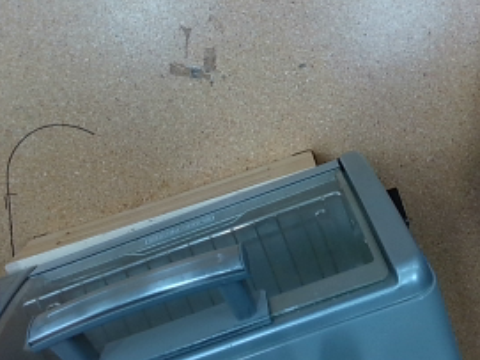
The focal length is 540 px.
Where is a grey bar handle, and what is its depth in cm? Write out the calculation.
Location: (222, 268)
Edge pixels: (28, 330), (246, 280)
Size in the image = sqrt((246 - 28)^2 + (330 - 280)^2) = 224 px
Physical size ≈ 12.7 cm
Distance from the camera = focal length * physical size / size in the image = 540 * 12.7 / 224 = 30.6 cm
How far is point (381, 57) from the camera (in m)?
0.520
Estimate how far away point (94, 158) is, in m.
0.542
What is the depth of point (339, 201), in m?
0.418
